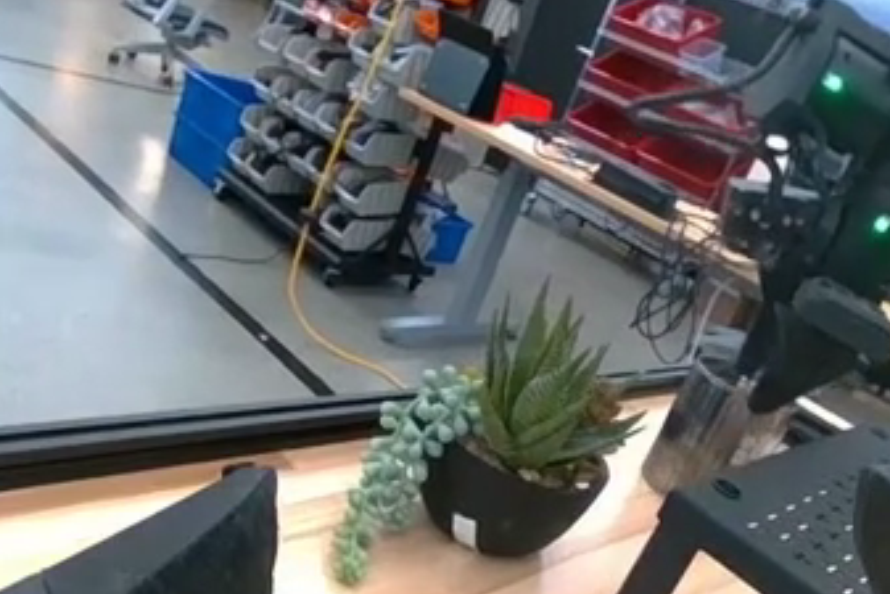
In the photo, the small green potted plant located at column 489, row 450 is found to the left of the gripper.
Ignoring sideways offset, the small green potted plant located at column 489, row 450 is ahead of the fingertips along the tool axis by 28 cm.
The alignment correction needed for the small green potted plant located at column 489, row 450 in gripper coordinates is 2 cm left and 13 cm down.
